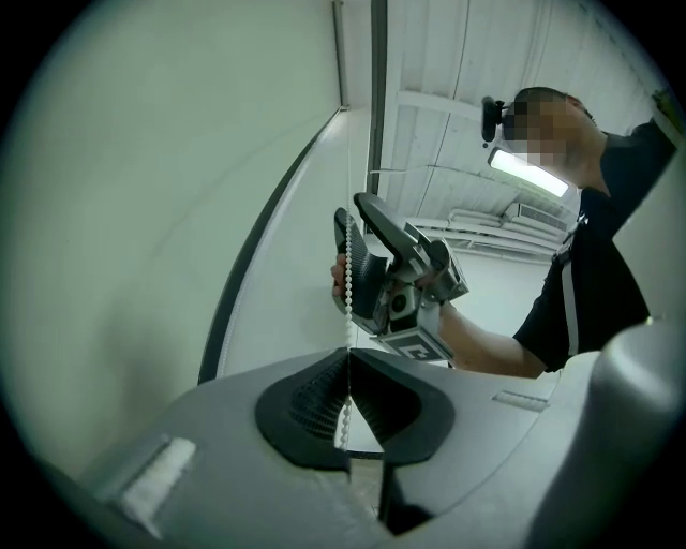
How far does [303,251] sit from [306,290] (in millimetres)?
81

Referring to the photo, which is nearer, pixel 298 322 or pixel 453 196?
pixel 298 322

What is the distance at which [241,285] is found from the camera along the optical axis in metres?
0.287

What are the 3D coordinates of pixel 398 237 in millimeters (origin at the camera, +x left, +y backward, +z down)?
(-56, -159, -35)

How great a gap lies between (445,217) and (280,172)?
2.220m

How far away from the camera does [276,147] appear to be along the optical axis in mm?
328

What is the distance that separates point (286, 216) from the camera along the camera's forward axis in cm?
36.2

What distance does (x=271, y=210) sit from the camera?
36.7 centimetres

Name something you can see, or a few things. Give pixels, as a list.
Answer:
- bead chain [347, 267]

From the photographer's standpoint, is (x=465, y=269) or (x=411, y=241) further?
(x=465, y=269)

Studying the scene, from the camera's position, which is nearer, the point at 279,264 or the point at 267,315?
the point at 267,315

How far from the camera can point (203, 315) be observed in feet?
0.679

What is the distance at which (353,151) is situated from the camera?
0.482 metres

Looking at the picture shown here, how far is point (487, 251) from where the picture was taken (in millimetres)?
1835

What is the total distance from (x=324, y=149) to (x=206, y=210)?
505 millimetres

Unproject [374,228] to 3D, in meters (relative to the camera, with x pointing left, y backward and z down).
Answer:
(-0.032, -0.161, -0.044)

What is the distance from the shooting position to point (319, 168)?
0.447 m

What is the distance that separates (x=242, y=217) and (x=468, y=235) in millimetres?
2289
